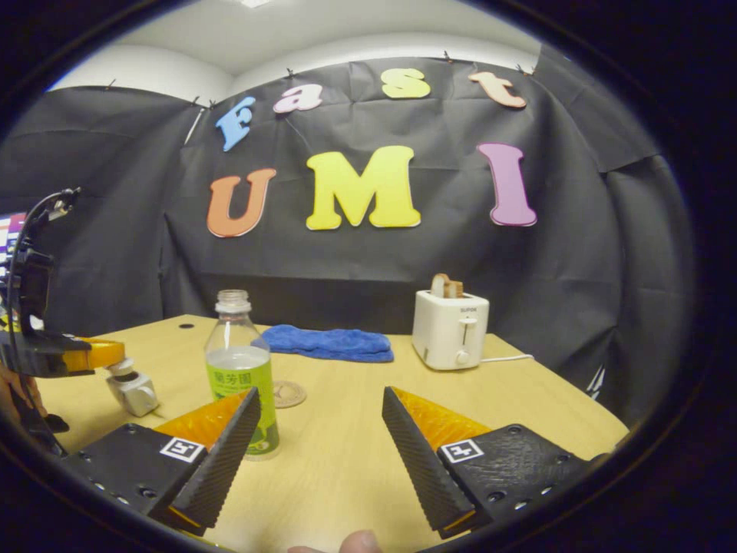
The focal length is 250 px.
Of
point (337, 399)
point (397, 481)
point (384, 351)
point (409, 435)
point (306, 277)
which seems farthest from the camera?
point (306, 277)

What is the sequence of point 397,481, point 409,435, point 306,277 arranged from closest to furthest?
point 409,435
point 397,481
point 306,277

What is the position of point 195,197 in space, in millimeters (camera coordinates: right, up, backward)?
(-757, 439, -906)

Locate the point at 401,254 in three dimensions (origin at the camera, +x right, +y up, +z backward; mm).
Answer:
(99, 75, -751)

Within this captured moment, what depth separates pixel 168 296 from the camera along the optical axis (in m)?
0.873

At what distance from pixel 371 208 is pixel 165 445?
31.11 inches

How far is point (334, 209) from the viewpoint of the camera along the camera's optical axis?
2.582 ft

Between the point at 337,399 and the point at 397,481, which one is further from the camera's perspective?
the point at 337,399

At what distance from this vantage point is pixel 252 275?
833 mm

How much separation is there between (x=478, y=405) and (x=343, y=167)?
82.7cm

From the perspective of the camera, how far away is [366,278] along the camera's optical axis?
0.765 meters

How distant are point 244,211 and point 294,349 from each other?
64.3 cm

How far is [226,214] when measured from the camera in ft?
2.850

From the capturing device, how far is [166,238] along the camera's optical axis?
87.7 centimetres

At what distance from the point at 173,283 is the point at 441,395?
1.132 m

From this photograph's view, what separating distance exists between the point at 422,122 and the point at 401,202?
1.233ft

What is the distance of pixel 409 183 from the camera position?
74.4 centimetres

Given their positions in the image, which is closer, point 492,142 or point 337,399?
point 337,399

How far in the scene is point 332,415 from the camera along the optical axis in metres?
0.300

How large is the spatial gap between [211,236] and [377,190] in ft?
2.233

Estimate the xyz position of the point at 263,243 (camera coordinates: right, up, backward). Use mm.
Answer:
(-361, 141, -828)

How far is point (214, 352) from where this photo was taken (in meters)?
0.177

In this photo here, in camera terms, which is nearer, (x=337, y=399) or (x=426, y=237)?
(x=337, y=399)
